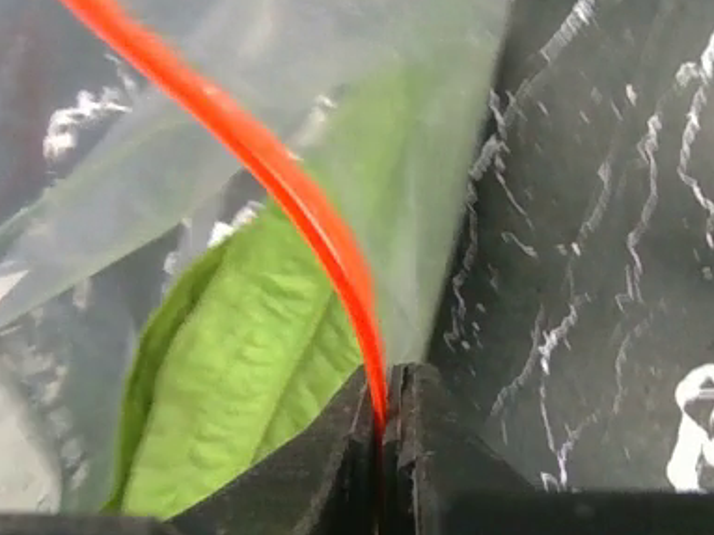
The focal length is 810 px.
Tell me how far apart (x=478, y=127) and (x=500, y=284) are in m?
0.061

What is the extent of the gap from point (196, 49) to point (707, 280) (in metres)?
0.232

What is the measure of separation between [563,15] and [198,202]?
176mm

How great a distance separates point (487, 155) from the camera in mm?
309

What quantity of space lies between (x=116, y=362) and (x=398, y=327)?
15.1 centimetres

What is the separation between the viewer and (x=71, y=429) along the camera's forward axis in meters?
0.409

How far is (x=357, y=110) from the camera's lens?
1.073 feet

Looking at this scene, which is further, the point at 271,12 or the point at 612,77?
the point at 271,12

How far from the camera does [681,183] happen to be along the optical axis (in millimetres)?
276

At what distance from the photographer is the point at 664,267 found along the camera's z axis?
281mm

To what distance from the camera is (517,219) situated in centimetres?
30.6

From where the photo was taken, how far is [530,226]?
11.95 inches

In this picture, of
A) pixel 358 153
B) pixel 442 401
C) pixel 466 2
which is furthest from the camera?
pixel 358 153

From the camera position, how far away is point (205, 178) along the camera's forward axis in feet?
1.199

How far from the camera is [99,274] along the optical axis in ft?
1.304

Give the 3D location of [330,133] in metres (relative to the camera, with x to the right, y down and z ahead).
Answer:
(-0.010, -0.054, 0.333)

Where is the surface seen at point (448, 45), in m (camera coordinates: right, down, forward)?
(0.036, -0.085, 0.310)

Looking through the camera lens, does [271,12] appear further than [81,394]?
No

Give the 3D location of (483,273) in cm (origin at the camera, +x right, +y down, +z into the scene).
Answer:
(5.0, 0.2, 31.4)

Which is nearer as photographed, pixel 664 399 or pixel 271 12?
pixel 664 399

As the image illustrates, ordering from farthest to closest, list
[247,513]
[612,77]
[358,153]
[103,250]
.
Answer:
[103,250], [358,153], [612,77], [247,513]

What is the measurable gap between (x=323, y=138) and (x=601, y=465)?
17.0 centimetres

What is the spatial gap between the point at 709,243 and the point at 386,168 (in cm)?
12.6
